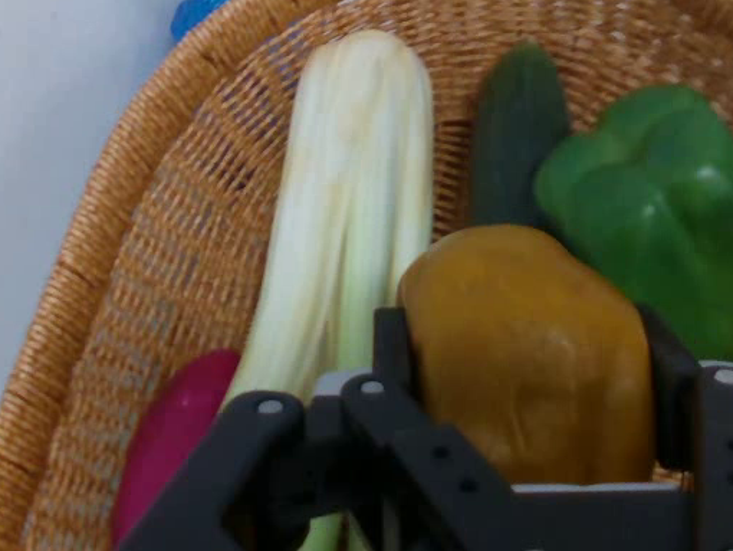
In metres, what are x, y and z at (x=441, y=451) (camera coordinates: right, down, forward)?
(0.010, 0.024, 0.121)

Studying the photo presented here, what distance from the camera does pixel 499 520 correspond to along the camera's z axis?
0.103 meters

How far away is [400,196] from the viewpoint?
1.078 feet

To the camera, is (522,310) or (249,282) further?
(249,282)

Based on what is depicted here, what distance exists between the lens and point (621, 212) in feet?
0.818

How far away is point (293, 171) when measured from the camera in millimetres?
322

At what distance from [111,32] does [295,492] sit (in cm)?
43.5

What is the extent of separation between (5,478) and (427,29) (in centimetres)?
23.2

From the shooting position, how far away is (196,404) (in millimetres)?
306

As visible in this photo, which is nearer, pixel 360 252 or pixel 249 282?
pixel 360 252

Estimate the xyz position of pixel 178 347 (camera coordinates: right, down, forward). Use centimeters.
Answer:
(-7.6, 2.9, 35.3)

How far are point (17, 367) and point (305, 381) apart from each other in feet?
0.320

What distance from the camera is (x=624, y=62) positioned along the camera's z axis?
13.35 inches

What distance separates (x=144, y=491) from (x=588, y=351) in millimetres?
186

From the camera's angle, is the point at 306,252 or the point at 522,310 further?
the point at 306,252

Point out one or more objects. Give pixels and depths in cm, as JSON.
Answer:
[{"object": "potato", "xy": [532, 353], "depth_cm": 16.6}]

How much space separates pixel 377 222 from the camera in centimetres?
31.9

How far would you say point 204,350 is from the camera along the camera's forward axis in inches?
14.08
